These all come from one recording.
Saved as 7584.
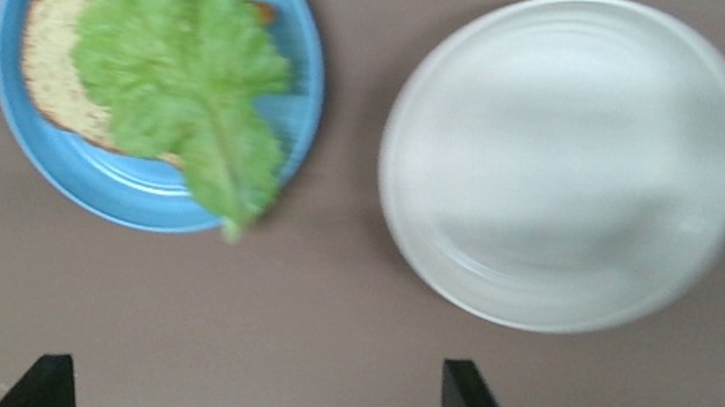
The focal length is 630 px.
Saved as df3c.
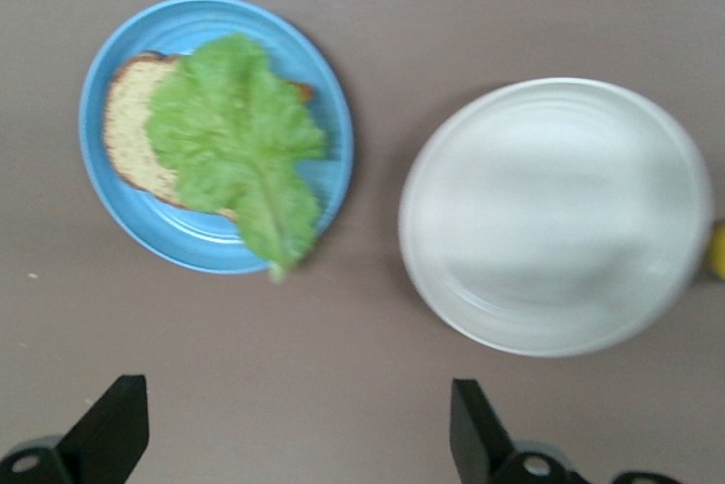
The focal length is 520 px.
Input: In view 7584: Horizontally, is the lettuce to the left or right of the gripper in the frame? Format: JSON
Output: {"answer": "left"}
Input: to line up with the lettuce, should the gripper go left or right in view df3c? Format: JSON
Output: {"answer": "left"}
